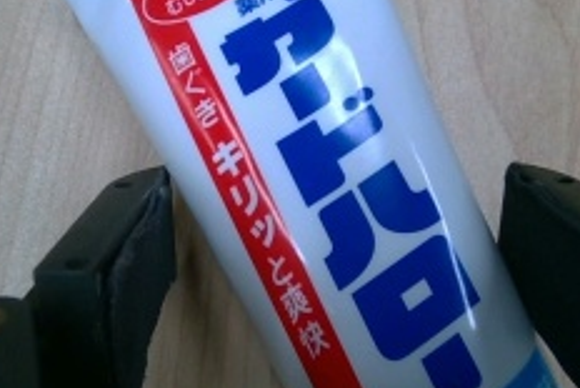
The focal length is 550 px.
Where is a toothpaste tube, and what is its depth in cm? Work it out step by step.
Location: (313, 191)
Edges: (222, 264), (459, 163)
Span in pixels = sqrt((459 - 222)^2 + (264 - 163)^2) = 258 px
Physical span: about 4.4 cm
Depth = focal length * physical span / span in pixels = 550 * 4.4 / 258 = 9.4 cm
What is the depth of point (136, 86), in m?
0.094
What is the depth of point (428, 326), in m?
0.087
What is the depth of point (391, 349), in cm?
8.6
